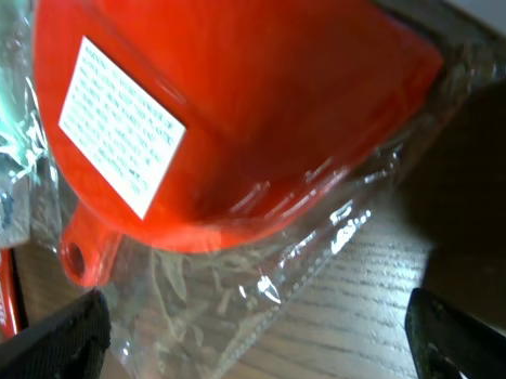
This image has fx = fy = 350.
Give the fingertip-relative position of the white warning label, gripper frame.
4.9 centimetres left, 3.9 centimetres up and 5.6 centimetres forward
How far above or below the gripper's pointing line is the red scoop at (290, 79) in the wrist camera image?
6.0 centimetres up
Horizontally speaking, is the red scoop right of the tool tip? Answer yes or no.
yes
Is the red scoop beyond where the jaws end up after a 1 centimetre advance along their pointing direction? Answer yes or no.
yes
